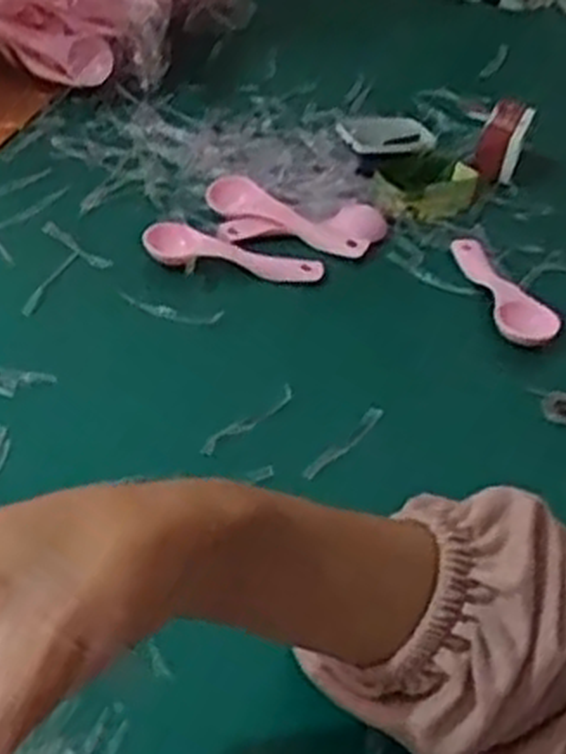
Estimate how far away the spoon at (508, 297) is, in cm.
62.1
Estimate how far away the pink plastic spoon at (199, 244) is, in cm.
64.4
